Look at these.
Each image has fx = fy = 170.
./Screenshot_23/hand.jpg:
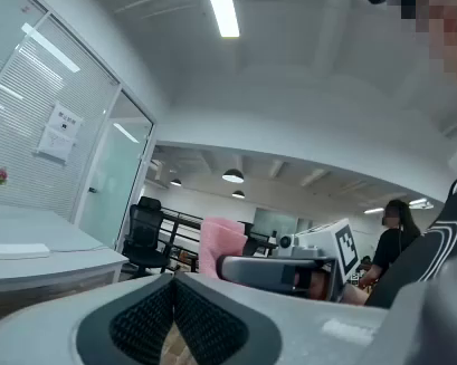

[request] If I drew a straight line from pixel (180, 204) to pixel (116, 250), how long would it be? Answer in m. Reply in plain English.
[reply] About 3.54 m.
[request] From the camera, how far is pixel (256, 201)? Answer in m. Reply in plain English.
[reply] Depth: 6.07 m.
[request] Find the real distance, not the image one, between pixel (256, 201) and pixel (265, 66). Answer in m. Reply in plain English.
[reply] Roughly 4.24 m.
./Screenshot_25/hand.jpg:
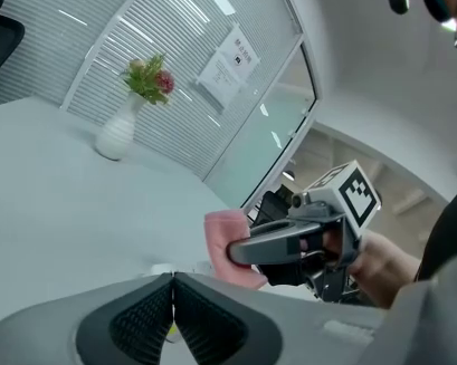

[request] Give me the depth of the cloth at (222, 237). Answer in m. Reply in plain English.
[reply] 0.19 m.
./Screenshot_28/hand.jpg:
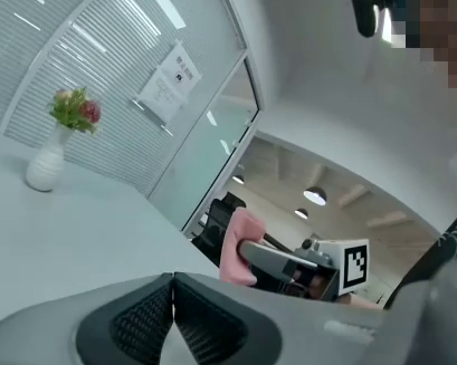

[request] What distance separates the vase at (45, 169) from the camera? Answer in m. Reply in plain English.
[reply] The vase at (45, 169) sits about 0.28 m away.
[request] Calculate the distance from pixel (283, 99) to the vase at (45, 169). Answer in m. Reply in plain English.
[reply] It's about 3.01 m.
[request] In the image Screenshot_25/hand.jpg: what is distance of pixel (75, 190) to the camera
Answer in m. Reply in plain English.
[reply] Depth: 0.20 m.
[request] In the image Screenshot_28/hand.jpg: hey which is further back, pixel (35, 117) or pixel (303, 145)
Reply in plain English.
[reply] The more distant is pixel (303, 145).
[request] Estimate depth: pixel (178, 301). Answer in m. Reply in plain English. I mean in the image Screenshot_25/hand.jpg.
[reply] It's about 0.09 m away.
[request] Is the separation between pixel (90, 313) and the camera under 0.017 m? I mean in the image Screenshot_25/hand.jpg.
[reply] Nope
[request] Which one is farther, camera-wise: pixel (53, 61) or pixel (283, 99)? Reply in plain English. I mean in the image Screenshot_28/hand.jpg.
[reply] Pixel (283, 99).
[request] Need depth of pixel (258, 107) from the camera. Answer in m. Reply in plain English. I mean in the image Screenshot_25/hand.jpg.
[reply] Its depth is about 1.43 m.
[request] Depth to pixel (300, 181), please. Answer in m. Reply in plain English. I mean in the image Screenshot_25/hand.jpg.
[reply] About 5.04 m from the camera.
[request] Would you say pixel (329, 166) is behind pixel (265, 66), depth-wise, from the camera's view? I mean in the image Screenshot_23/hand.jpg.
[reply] Nope
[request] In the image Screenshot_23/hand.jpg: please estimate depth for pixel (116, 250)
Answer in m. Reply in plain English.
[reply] Pixel (116, 250) sits about 2.05 m away.
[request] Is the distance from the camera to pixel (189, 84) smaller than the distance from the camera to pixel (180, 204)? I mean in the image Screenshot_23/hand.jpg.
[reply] Yep
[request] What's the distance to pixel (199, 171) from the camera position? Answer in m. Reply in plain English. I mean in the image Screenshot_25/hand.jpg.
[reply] Estimated at 1.34 m.
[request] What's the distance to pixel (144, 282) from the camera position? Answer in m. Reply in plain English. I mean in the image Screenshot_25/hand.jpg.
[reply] I'd say 0.08 m.
